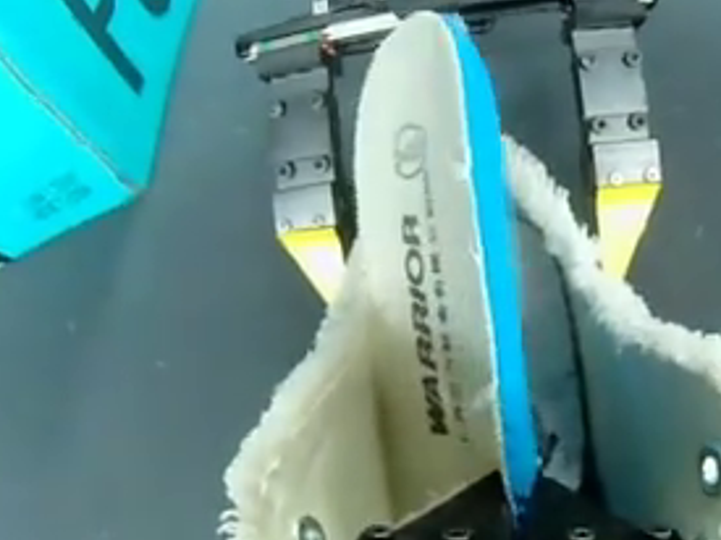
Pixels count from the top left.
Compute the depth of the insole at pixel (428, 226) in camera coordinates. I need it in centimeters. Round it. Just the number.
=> 11
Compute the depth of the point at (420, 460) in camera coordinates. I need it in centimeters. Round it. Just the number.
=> 12
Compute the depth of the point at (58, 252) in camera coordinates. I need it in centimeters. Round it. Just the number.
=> 30
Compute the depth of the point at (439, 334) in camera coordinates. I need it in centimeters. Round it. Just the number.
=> 11
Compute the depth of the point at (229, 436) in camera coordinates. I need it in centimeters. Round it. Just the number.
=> 21
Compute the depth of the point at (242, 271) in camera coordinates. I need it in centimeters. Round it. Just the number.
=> 24
